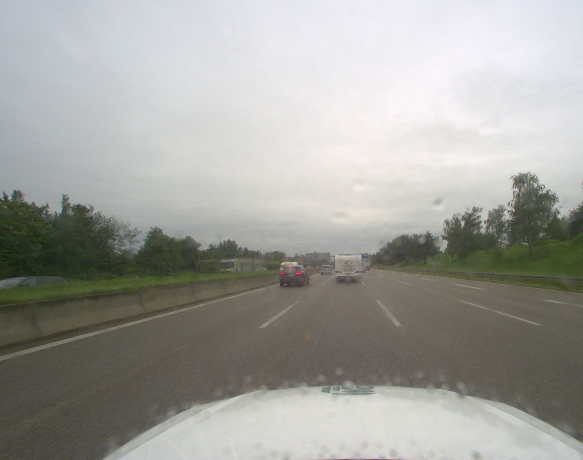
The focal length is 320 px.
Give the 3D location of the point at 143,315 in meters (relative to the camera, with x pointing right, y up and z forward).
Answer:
(-4.54, -2.73, 10.91)

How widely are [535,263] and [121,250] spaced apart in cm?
6501

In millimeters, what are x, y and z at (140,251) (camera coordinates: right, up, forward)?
(-28884, -4604, 69597)

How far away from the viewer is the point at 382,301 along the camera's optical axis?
13203 millimetres

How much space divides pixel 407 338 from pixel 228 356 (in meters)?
3.57

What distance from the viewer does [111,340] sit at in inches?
287

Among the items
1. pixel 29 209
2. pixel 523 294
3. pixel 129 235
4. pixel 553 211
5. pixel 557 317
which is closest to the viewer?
pixel 557 317

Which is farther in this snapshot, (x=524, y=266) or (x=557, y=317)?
(x=524, y=266)

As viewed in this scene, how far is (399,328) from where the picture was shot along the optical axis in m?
7.11

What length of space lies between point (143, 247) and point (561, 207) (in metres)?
72.8

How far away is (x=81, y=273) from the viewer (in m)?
49.7

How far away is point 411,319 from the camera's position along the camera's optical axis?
8.58 m

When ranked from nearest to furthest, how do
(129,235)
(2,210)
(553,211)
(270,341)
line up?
(270,341), (553,211), (2,210), (129,235)

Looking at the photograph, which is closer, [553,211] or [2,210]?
[553,211]

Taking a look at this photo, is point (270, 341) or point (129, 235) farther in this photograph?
point (129, 235)

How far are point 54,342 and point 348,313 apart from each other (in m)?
7.27

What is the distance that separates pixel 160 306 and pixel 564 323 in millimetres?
12436

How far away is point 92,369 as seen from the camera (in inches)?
205

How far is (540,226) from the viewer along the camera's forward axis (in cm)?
3651

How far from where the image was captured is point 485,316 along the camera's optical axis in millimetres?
8429

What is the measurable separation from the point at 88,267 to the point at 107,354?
168 ft

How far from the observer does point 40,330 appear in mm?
7671

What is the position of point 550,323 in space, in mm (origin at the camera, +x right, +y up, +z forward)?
(6660, -2333, 7103)
